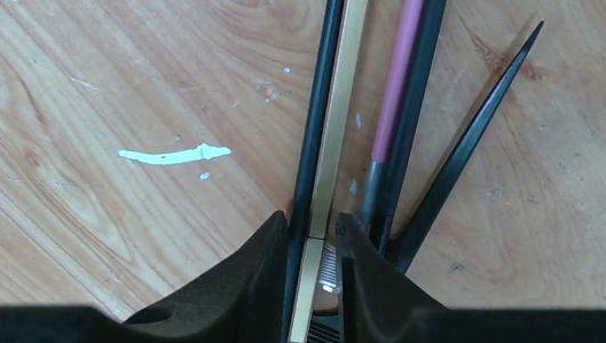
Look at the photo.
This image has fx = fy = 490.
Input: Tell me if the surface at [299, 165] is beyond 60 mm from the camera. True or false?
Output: True.
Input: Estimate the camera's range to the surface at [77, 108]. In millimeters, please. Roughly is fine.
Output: Somewhere near 149 mm.
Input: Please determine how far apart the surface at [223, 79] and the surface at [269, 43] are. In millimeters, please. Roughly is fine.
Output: I'd say 17 mm.
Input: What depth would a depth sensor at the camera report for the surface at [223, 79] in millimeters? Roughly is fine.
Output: 142 mm.
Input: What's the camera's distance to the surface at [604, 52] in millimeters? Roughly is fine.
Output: It's 130 mm away.
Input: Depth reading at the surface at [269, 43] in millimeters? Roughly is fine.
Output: 137 mm.
